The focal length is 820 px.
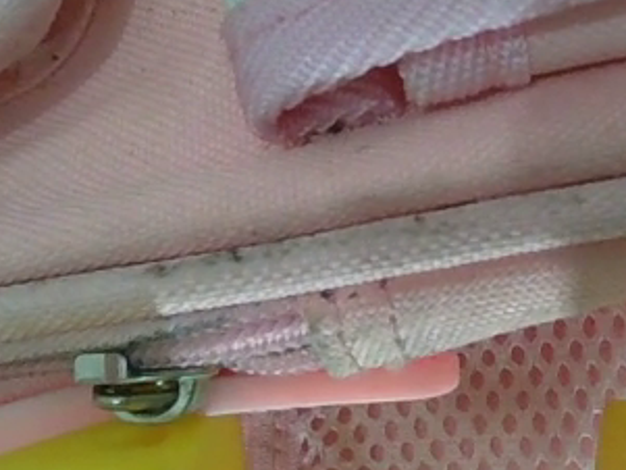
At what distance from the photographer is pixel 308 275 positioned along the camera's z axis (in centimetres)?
6.8

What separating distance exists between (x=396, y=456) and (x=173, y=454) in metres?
0.032

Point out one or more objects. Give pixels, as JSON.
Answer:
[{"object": "student bag", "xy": [570, 192]}]

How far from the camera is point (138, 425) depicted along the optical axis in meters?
0.081

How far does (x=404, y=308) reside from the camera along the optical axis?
7.0cm

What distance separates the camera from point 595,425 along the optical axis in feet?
0.272

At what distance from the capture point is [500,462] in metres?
0.098

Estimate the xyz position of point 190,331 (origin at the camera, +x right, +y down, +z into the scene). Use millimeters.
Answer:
(-11, 8, 74)

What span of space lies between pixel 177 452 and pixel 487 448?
3.9 cm

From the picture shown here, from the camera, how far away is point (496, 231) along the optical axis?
0.215ft

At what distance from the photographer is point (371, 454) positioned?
98 millimetres

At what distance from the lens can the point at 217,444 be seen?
0.278 feet

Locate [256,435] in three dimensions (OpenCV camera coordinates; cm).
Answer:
(-0.6, 2.3, 9.6)
